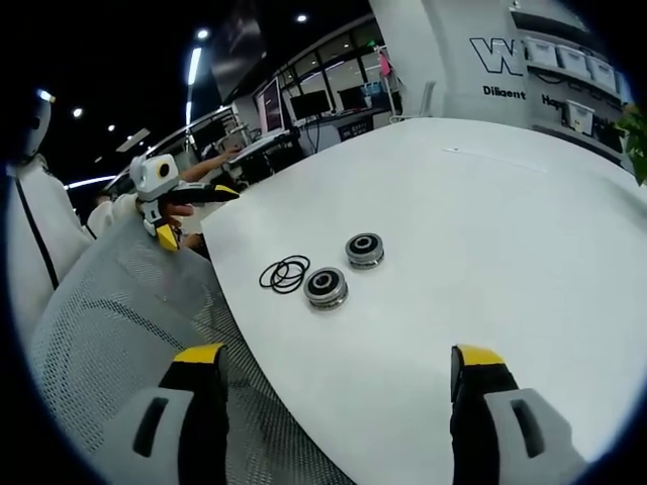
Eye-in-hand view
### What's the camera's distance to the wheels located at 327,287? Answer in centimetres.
19.8 cm

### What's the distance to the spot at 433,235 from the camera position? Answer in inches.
9.3 in

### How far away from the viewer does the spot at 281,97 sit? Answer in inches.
26.2 in

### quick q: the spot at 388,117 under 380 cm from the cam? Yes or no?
yes

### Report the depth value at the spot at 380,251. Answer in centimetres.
22.1 cm

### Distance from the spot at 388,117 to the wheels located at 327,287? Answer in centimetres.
262.3 cm

